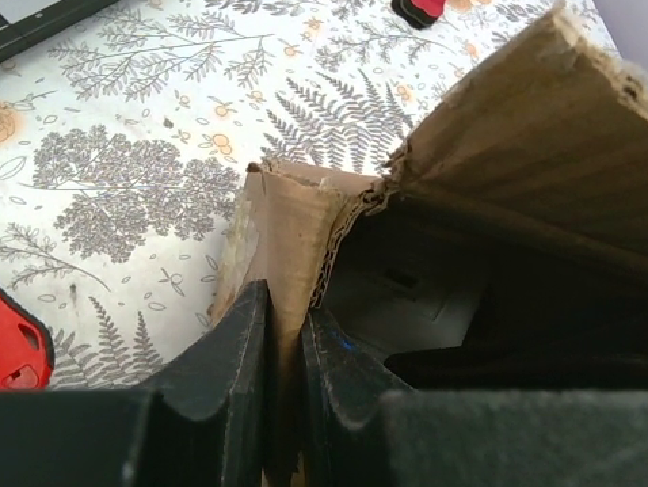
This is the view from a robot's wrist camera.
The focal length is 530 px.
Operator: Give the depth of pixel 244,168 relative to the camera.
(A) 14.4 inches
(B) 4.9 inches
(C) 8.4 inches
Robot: A
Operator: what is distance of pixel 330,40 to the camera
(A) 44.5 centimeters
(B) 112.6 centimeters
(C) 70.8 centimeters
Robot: A
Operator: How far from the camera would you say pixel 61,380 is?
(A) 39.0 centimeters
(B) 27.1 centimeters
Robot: B
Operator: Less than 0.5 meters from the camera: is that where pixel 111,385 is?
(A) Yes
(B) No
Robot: A
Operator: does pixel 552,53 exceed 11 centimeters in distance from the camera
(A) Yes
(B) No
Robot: B
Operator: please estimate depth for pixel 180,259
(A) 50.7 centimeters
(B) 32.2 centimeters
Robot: B
